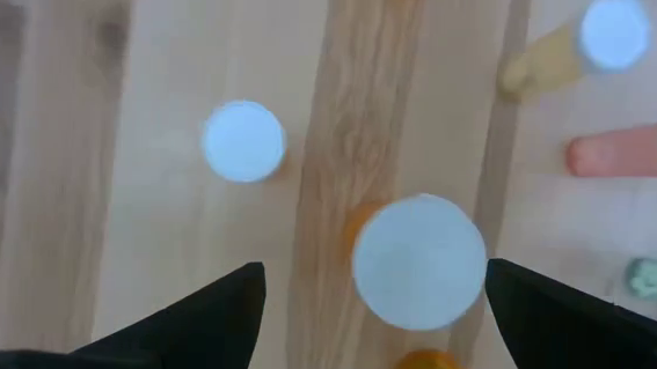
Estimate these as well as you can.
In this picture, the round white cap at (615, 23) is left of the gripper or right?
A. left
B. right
B
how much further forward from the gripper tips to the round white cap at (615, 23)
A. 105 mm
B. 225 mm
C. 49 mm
C
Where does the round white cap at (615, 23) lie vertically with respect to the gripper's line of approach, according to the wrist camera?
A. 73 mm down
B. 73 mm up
B
